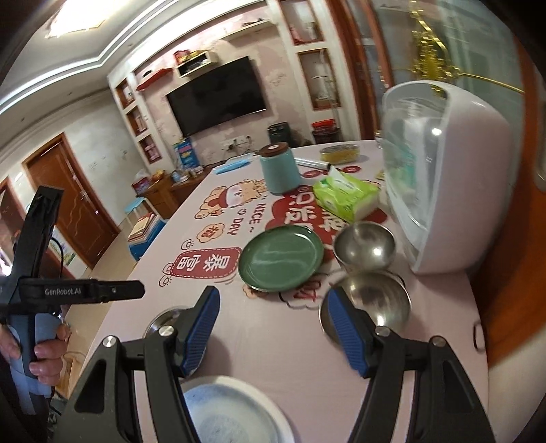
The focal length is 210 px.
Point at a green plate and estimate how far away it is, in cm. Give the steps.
Position in the image: (279, 259)
Edge pixels: (238, 270), (323, 247)
Size in pixels = √((323 − 238)² + (270 − 247)²) = 88 px
Actual size ≈ 17.5 cm
Distance = focal length × actual size / size in pixels = 210 × 17.5 / 88 = 41.8 cm
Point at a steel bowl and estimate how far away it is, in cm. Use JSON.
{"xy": [364, 245], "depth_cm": 34.0}
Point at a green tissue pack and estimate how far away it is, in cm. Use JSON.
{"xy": [351, 199], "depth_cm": 41.6}
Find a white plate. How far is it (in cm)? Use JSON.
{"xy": [228, 409], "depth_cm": 22.0}
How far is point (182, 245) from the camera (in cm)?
57.5
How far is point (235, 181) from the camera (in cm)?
80.2
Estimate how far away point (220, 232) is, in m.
0.56
